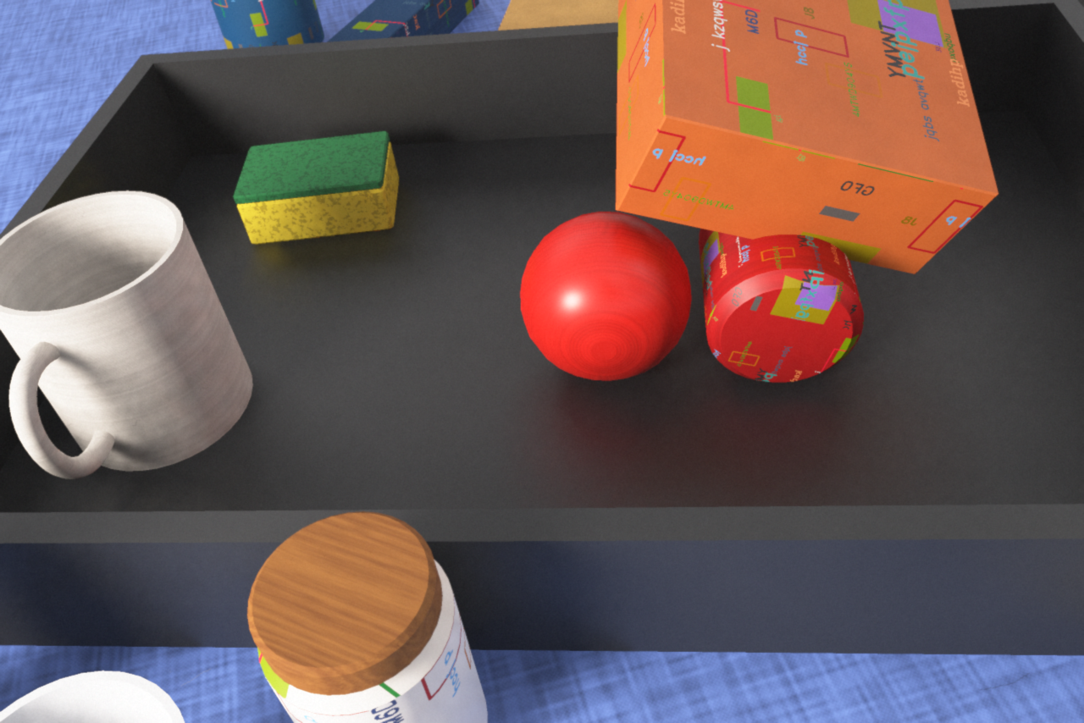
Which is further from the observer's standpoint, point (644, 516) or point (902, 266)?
point (902, 266)

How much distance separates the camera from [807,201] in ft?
1.356

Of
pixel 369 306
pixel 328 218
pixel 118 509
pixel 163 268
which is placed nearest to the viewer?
pixel 163 268

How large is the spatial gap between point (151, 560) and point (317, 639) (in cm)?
10.8

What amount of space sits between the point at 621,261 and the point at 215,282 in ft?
0.907

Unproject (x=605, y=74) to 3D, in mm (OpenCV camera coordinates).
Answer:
(42, -188, 618)

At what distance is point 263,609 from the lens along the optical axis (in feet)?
0.934

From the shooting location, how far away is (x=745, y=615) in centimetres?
34.9

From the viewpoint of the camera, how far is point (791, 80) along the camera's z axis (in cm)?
40.6

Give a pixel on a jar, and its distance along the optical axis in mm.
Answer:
(778, 304), 423 mm

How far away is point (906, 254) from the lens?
442mm

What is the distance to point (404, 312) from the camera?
0.532 metres

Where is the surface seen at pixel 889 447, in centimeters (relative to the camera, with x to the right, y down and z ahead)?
(15.8, 3.9, 42.9)

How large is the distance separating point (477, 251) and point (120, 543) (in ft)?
0.932

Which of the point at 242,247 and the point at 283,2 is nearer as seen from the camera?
the point at 242,247

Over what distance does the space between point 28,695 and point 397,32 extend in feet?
1.822

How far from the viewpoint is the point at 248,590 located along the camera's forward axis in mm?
360

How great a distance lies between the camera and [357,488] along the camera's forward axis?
1.456 ft
